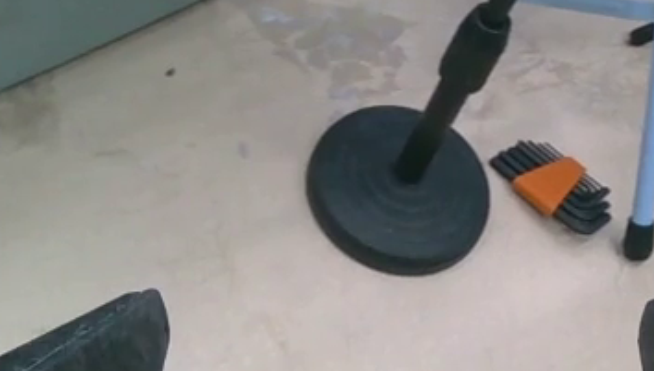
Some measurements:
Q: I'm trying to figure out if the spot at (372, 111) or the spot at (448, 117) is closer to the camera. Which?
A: The spot at (448, 117)
